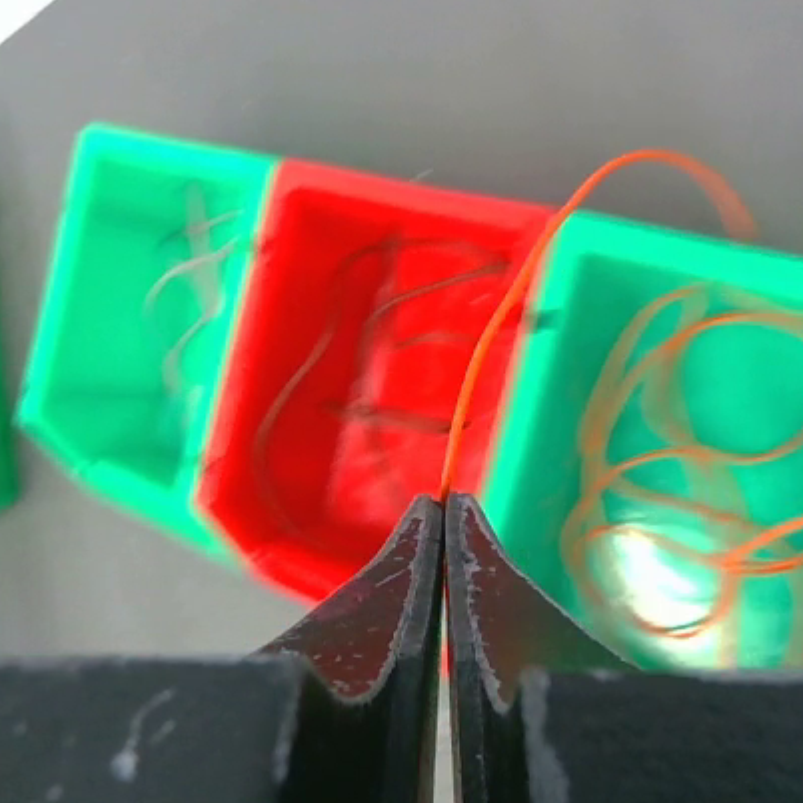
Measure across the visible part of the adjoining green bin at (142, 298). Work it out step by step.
Physical size: about 17.9 cm
Opposite edges: (124, 508), (163, 139)
Size in pixels = sqrt((163 - 124)^2 + (508 - 139)^2) = 371 px
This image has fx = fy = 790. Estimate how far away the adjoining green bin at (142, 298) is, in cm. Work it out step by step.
Distance from the camera = focal length * physical size / size in pixels = 790 * 17.9 / 371 = 38.1 cm
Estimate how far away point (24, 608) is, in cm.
48.6
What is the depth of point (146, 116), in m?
0.45
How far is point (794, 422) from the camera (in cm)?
28.3
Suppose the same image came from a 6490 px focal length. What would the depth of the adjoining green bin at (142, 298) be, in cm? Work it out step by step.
Distance from the camera = focal length * physical size / size in pixels = 6490 * 17.9 / 371 = 313.1 cm
